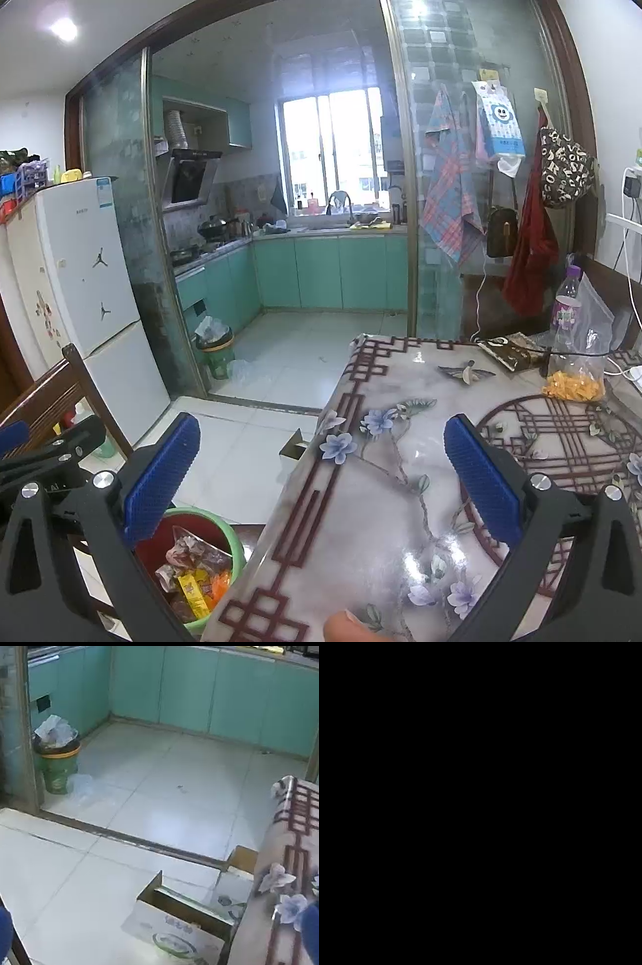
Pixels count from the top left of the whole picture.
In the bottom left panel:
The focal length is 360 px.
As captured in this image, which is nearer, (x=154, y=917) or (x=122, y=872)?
(x=154, y=917)

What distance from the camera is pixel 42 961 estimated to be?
1114 mm

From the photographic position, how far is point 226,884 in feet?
4.28

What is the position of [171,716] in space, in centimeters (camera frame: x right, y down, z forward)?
(9.2, -70.6, 278.4)

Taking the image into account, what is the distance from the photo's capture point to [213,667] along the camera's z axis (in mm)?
2454

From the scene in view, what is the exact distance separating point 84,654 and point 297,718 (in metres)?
1.59

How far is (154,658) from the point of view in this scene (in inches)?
100.55

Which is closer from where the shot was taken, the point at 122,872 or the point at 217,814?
the point at 122,872

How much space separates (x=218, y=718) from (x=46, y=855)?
171.5 cm

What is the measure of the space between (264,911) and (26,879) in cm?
122.0

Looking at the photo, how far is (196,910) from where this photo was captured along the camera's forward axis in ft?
3.80

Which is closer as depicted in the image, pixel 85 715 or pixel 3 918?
pixel 3 918

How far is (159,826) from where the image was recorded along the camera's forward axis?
1800 millimetres

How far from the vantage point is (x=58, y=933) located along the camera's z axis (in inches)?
48.06

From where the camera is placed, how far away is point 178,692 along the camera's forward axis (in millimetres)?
2648

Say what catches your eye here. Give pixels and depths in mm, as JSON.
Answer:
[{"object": "cardboard box", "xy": [184, 921], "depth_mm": 1099}]

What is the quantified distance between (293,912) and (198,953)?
75.6 centimetres

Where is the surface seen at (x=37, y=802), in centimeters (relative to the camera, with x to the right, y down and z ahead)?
(-63.4, -1.5, 177.8)
